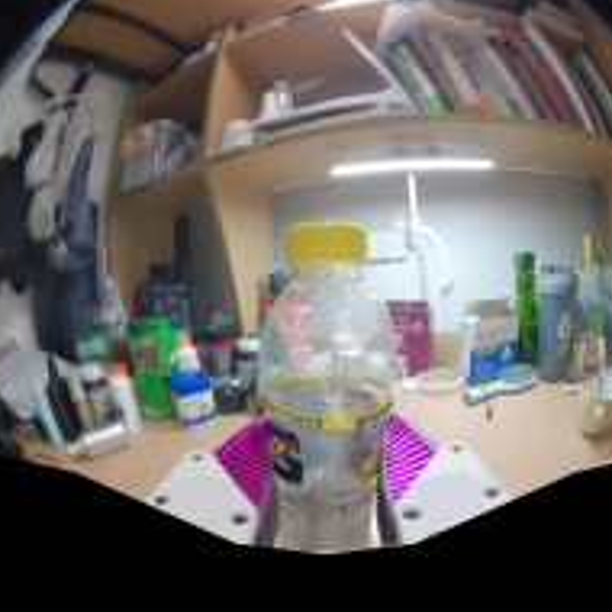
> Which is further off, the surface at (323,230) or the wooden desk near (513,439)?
That's the wooden desk near (513,439).
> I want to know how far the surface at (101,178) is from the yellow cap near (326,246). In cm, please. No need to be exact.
About 88 cm apart.
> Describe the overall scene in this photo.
A cluttered desk with wooden shelving above it is seen through a wide-angle lens, with a gripper around a clear plastic bottle in front. Containers and bottles line the back of the desk, and books and papers fill the upper shelf. Clothes hang on the left side.
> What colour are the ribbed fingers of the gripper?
Magenta-purple
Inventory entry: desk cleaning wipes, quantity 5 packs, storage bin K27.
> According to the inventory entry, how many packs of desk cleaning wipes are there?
There are 5 packs of desk cleaning wipes.
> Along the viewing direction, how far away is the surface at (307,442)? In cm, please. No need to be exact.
9 cm.
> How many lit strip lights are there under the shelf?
One
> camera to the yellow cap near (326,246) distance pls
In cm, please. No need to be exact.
10 cm, roughly.
